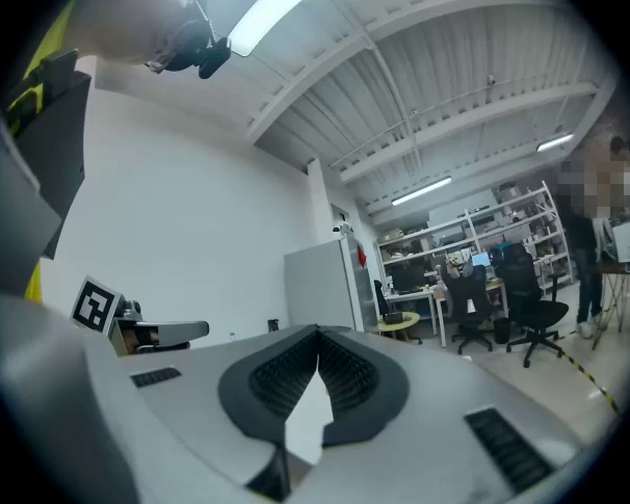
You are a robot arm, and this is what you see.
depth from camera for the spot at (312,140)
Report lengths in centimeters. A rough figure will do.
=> The depth is 176 centimeters.
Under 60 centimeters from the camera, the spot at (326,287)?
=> no
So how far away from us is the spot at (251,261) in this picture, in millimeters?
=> 1140 millimeters.
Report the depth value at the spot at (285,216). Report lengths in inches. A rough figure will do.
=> About 61 inches.
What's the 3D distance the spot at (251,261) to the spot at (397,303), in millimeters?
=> Just about 2833 millimeters.
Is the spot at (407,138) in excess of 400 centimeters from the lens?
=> no
